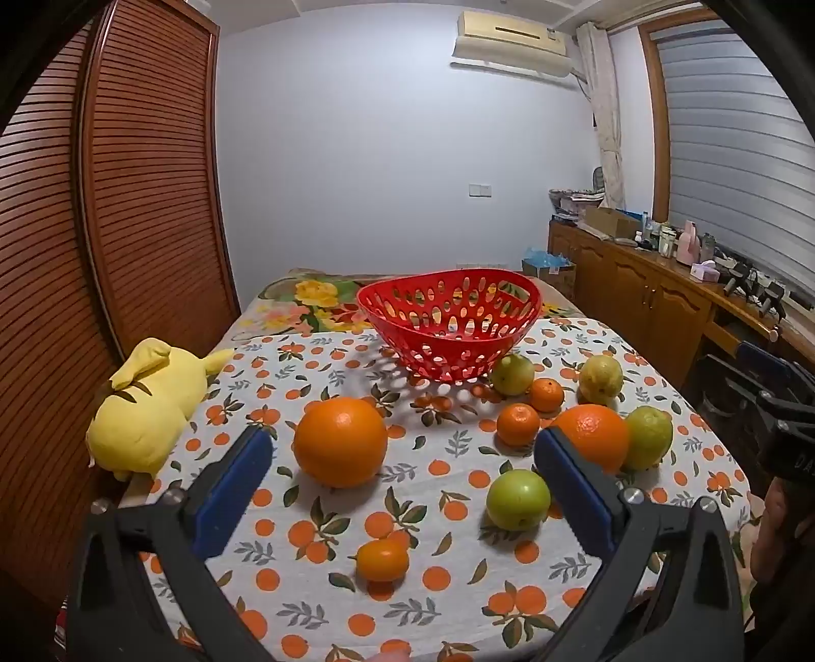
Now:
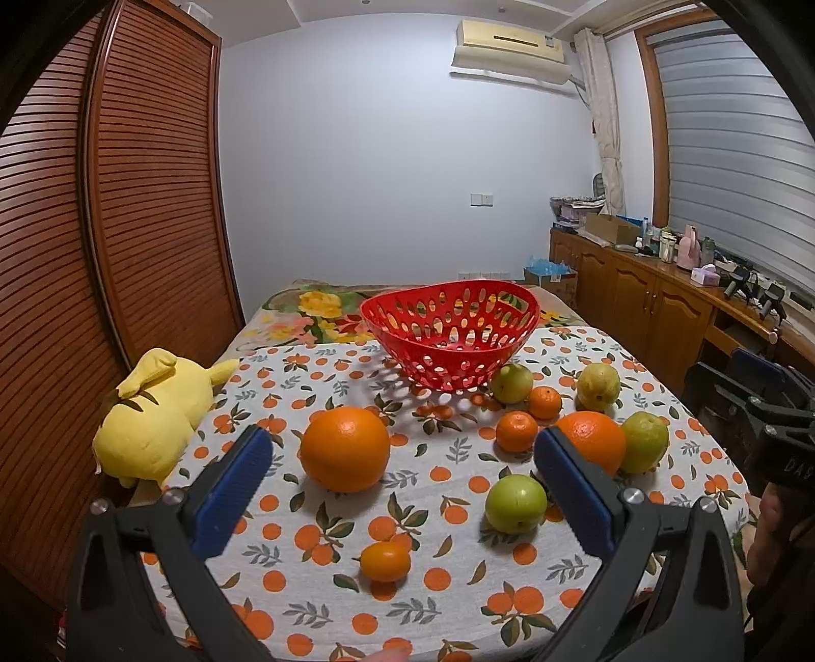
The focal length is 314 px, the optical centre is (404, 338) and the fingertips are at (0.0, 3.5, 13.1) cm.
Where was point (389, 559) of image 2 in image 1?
[387, 558]
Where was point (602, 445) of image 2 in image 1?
[606, 440]
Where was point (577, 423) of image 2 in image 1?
[581, 417]
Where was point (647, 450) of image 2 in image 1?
[652, 445]
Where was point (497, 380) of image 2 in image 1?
[498, 371]
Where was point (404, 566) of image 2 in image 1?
[402, 565]
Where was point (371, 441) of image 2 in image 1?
[367, 434]
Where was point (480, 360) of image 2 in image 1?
[480, 350]
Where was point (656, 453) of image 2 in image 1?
[660, 448]
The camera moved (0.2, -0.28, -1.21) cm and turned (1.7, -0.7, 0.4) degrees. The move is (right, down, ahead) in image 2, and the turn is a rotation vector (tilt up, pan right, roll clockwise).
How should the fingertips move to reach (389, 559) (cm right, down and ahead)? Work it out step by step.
Same point in image 1: (387, 558)
Lens distortion: too large to triangulate
Estimated depth ≈ 18.3 cm
Right of the camera ≈ -1.0 cm
Down from the camera ≈ 15.8 cm
Offset = (right, down, depth) − fingertips = (-1.0, 15.8, 18.3) − (0.0, 3.5, 13.1) = (-1.0, 12.3, 5.2) cm
Between the fingers? no
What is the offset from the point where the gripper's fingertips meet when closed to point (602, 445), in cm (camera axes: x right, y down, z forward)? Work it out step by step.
Same point in image 1: (606, 440)
Lens distortion: too large to triangulate
Estimated depth ≈ 21.2 cm
Right of the camera ≈ 16.6 cm
Down from the camera ≈ 9.0 cm
Offset = (right, down, depth) − fingertips = (16.6, 9.0, 21.2) − (0.0, 3.5, 13.1) = (16.6, 5.5, 8.1) cm
Between the fingers? no
